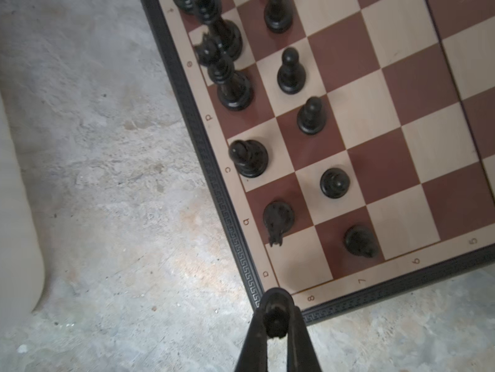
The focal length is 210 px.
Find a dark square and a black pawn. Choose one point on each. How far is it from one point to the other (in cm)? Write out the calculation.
Dark square: pixel (380, 158), depth ≈ 11.6 cm
Black pawn: pixel (291, 71), depth ≈ 10.4 cm
Gap in the image plane ≈ 6.3 cm
Depth gap = 11.6 - 10.4 = 1.2 cm
Straight-line distance = √(gap in the image plane² + depth gap²) = √(6.3² + 1.2²) = 6.4 cm
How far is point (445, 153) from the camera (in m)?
0.113
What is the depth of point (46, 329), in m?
0.162
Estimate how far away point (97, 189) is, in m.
0.151
